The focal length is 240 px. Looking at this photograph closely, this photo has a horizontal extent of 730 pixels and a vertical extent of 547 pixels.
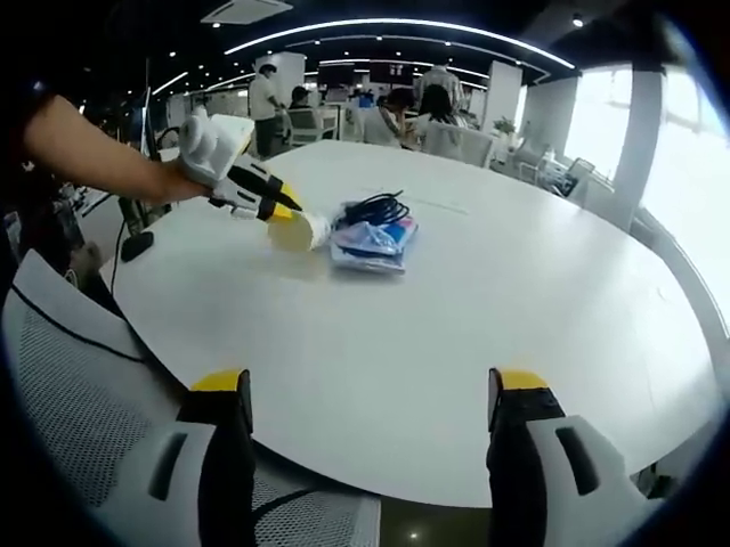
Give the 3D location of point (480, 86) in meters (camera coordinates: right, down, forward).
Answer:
(2.489, -4.021, 3.731)

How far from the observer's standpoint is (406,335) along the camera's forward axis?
267 millimetres

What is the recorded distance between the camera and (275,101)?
2543 millimetres

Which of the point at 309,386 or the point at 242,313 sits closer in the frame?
the point at 309,386

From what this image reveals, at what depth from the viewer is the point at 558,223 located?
588 mm

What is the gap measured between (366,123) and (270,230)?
1.918 meters

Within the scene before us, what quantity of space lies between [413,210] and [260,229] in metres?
0.327

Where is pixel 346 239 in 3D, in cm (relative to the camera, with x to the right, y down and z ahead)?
(-3.4, -4.4, 37.2)

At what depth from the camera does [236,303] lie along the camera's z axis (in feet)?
0.927

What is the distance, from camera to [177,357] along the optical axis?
206mm

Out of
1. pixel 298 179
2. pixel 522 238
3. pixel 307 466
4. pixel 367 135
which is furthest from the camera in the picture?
pixel 367 135

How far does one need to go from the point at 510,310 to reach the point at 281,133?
11.639ft

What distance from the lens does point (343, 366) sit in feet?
0.762

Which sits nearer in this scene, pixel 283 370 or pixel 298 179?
pixel 283 370

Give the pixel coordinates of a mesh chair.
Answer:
(69, 388)

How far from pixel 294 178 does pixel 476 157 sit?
3.945 feet

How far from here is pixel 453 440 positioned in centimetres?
17.1

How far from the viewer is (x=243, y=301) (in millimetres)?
287
